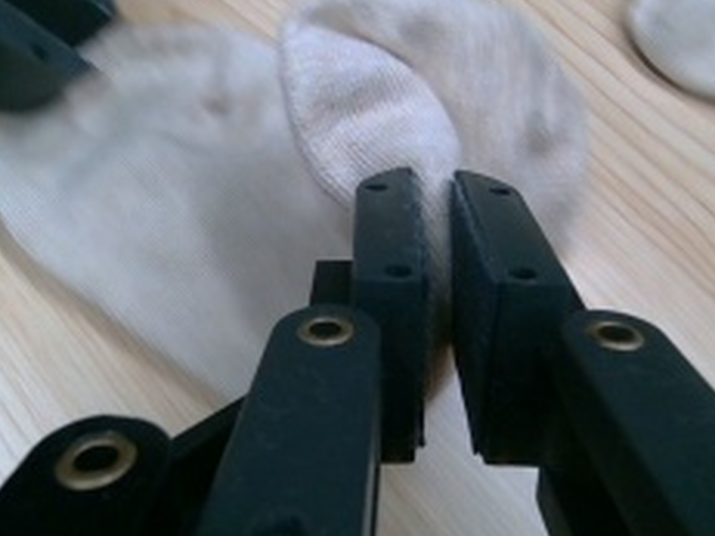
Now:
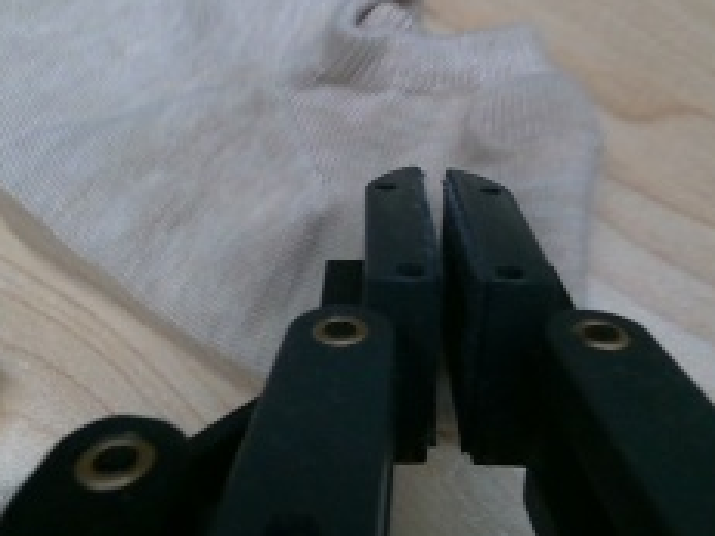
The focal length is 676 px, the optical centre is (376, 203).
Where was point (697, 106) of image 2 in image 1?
out of view
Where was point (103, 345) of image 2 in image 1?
hidden
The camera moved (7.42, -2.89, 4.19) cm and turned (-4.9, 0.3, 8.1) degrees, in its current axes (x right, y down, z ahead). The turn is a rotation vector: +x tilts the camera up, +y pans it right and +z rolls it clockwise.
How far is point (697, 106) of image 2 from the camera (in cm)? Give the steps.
In image 1: out of view, so can't triangulate
Depth by eye ≈ 13.7 cm
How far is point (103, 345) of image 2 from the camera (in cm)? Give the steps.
In image 1: hidden, so can't triangulate
Depth by eye ≈ 10.6 cm
